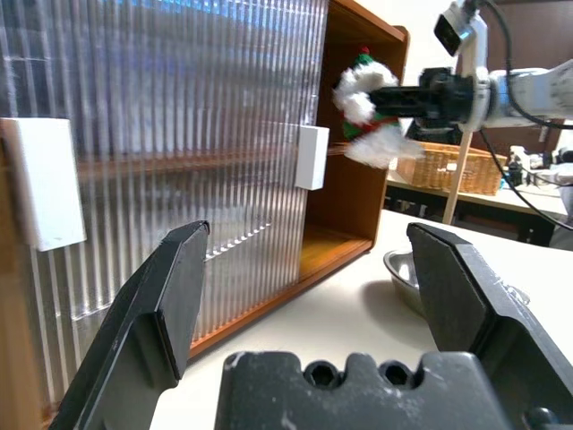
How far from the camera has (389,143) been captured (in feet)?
1.295

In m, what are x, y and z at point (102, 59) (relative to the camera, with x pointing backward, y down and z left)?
(-0.174, -0.078, 0.092)

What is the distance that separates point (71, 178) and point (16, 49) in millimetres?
57

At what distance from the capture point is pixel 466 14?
0.363 metres

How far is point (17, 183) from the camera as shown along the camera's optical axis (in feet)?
0.476

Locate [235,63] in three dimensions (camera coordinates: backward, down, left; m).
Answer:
(-0.244, -0.106, 0.036)

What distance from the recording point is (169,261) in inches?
3.10

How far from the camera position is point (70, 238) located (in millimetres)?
164

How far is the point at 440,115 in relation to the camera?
0.378 metres

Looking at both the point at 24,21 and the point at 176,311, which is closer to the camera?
the point at 176,311

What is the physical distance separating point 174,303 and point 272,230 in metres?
0.246

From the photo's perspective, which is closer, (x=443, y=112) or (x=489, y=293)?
(x=489, y=293)

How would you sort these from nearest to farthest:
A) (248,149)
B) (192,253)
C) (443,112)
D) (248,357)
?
(248,357) → (192,253) → (248,149) → (443,112)

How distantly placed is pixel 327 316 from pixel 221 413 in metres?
0.329

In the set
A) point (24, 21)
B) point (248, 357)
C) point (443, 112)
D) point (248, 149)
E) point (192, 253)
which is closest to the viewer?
point (248, 357)

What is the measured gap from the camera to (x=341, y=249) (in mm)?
502

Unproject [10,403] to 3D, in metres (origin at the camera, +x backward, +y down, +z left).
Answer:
(-0.174, 0.095, 0.139)

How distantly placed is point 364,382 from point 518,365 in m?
0.032

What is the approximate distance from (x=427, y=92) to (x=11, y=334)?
0.394m

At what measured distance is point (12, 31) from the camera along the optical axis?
0.143 meters

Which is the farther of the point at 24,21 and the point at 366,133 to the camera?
the point at 366,133

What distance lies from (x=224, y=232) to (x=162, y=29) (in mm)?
143

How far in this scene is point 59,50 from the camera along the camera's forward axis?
0.518 feet
